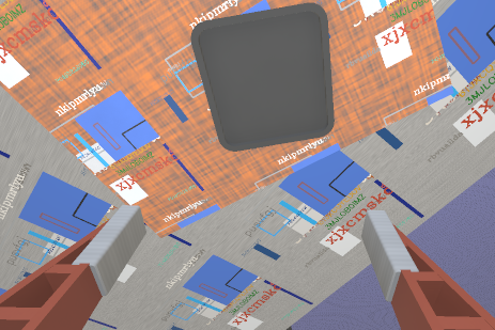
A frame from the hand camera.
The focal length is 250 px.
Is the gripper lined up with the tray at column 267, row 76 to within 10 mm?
No
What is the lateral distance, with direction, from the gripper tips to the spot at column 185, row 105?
Left by 105 mm
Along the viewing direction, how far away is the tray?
305 mm
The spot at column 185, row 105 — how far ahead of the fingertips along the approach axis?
214 mm
